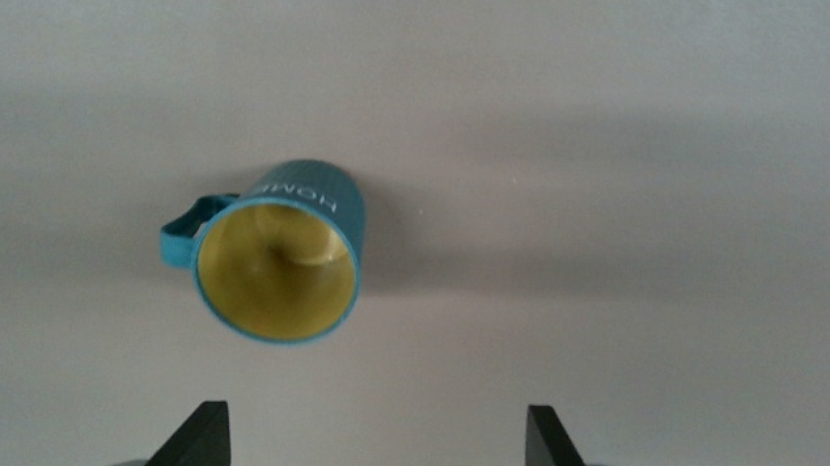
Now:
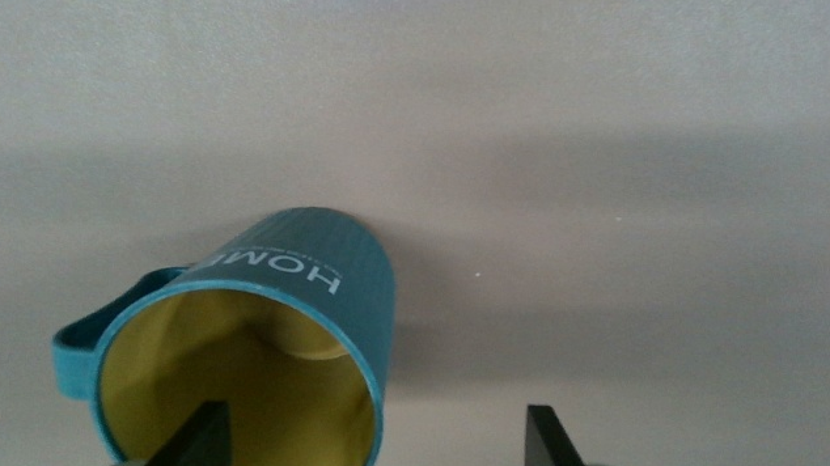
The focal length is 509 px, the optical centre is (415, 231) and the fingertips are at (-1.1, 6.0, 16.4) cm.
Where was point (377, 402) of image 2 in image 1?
[356, 273]
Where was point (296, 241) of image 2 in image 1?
[309, 180]
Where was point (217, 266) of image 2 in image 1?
[268, 191]
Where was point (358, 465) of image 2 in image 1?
[342, 312]
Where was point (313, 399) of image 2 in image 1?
[308, 285]
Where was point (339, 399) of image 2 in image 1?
[325, 285]
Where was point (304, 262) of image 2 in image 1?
[316, 193]
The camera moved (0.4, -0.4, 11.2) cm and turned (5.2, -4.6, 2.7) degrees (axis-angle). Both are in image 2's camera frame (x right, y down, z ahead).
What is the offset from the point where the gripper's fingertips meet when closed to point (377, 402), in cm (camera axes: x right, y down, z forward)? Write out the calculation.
Match in image 1: (356, 273)
Lens distortion: small
With the camera's turn undone = (356, 273) rotated by (-5.2, 4.6, -2.7) degrees = (400, 321)
Shift in y = 321 - 402 = -81 px
Pixels from centre = 321 - 231 = 90 px
Depth = (focal length * move down - pixels from centre * move ahead) / shift = (509 * (-0.4) - 90 * 11.2) / (-81) = (-203.6 - 1008) / (-81) = -1211.6 / (-81) = 15.0 cm
Right of the camera = (x - centre x) * depth / focal length = (377 - 415) * 15.0 / 509 = -1.1 cm
Down from the camera = (y - centre y) * depth / focal length = (402 - 231) * 15.0 / 509 = 5.0 cm
From the fingertips = (right, down, depth) - fingertips = (-1.1, 5.0, 15.0) - (-1.1, 6.0, 16.4) = (0.0, -1.0, -1.4) cm
Between the fingers? maybe
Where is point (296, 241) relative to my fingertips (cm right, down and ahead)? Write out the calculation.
Match in image 1: (309, 180)
Lens distortion: small
With the camera's turn undone = (309, 180) rotated by (-5.2, 4.6, -2.7) degrees = (350, 231)
Shift in x = 350 - 296 = 54 px
Pixels from centre = 350 - 415 = -65 px
Depth = (focal length * move right - pixels from centre * move ahead) / shift = (509 * 0.4 - (-65) * 11.2) / 54 = (203.6 - (-728)) / 54 = 931.6 / 54 = 17.3 cm
Right of the camera = (x - centre x) * depth / focal length = (296 - 415) * 17.3 / 509 = -4.0 cm
Down from the camera = (y - centre y) * depth / focal length = (241 - 231) * 17.3 / 509 = 0.3 cm
From the fingertips = (right, down, depth) - fingertips = (-4.0, 0.3, 17.3) - (-1.1, 6.0, 16.4) = (-2.9, -5.7, 0.9) cm
Between the fingers? no
